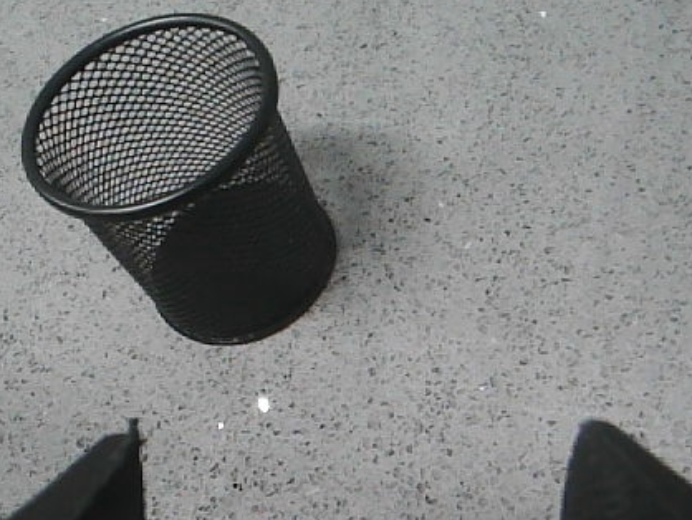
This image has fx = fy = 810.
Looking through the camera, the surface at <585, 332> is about 29.6 centimetres away.
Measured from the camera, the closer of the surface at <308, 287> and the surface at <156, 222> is the surface at <156, 222>.
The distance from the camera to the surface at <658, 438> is 26.9 centimetres.
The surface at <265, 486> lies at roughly 29.2 centimetres from the camera.
